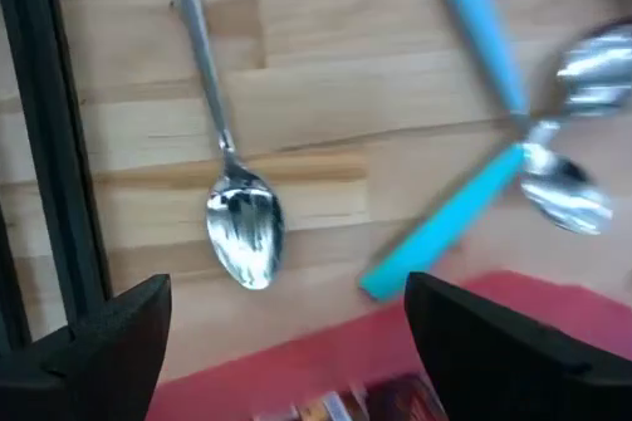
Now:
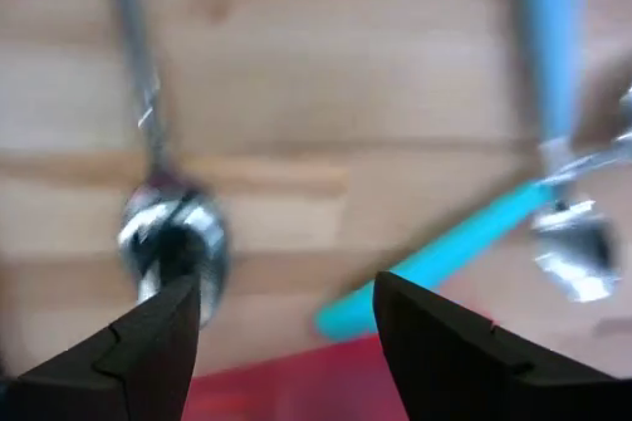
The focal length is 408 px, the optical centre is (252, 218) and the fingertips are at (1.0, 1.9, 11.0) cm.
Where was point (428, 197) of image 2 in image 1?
[432, 172]
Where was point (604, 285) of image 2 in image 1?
[598, 216]
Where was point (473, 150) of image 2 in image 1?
[458, 131]
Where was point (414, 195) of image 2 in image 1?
[420, 171]
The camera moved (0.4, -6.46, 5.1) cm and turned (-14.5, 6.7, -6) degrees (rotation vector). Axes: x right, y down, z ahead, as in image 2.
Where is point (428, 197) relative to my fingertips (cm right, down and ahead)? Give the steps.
In image 1: (432, 172)
Lens distortion: small
Without the rotation = (432, 172) rotated by (14.5, -6.7, 6) degrees = (395, 84)
Shift in y = 84 - 197 = -113 px
Pixels from centre = 84 - 218 = -134 px
Depth = (focal length · move down - pixels from centre · move ahead) / shift = (408 · (-6.46) - (-134) · 5.1) / (-113) = (-2635.68 - (-683.4)) / (-113) = -1952.28 / (-113) = 17.3 cm
Right of the camera = (x - centre x) · depth / focal length = (428 - 252) · 17.3 / 408 = 7.5 cm
Down from the camera = (y - centre y) · depth / focal length = (197 - 218) · 17.3 / 408 = -0.9 cm
From the fingertips = (right, down, depth) - fingertips = (7.5, -0.9, 17.3) - (1.0, 1.9, 11.0) = (6.5, -2.8, 6.3) cm
Would closing now pinch that exact spot? no
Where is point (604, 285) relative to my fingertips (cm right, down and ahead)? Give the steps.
In image 1: (598, 216)
Lens distortion: small
Without the rotation = (598, 216) rotated by (14.5, -6.7, 6) degrees = (533, 147)
Shift in y = 147 - 285 = -138 px
Pixels from centre = 147 - 218 = -71 px
Depth = (focal length · move down - pixels from centre · move ahead) / shift = (408 · (-6.46) - (-71) · 5.1) / (-138) = (-2635.68 - (-362.1)) / (-138) = -2273.58 / (-138) = 16.5 cm
Right of the camera ≈ 14.5 cm
Down from the camera ≈ 2.8 cm
From the fingertips = (right, down, depth) - fingertips = (14.5, 2.8, 16.5) - (1.0, 1.9, 11.0) = (13.5, 0.9, 5.5) cm
Would closing now pinch that exact spot? no
